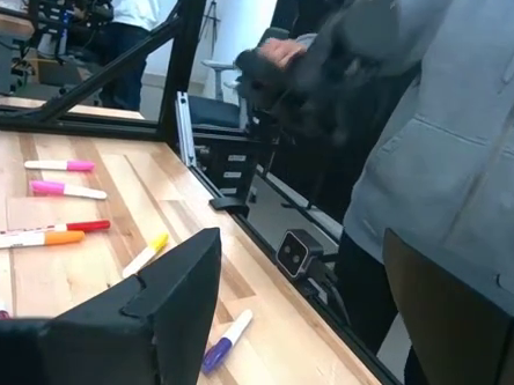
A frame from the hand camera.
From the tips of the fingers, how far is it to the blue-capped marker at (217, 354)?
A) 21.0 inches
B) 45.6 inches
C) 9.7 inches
C)
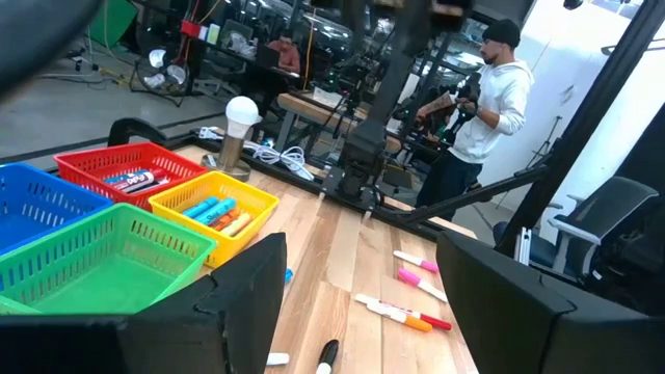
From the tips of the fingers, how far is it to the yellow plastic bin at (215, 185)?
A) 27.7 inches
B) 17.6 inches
B)
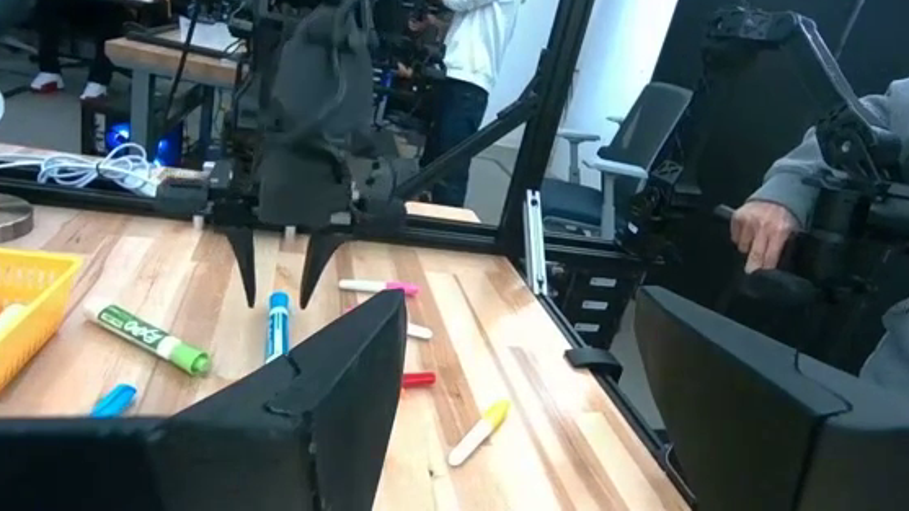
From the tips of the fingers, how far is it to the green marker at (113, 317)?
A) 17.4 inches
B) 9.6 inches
A)
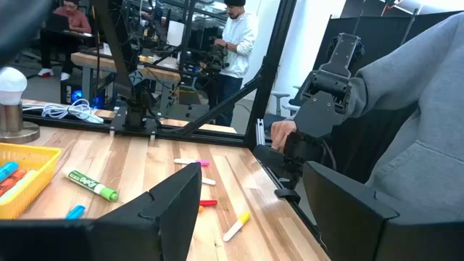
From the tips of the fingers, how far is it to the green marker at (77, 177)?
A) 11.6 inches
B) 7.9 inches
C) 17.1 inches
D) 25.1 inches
C)
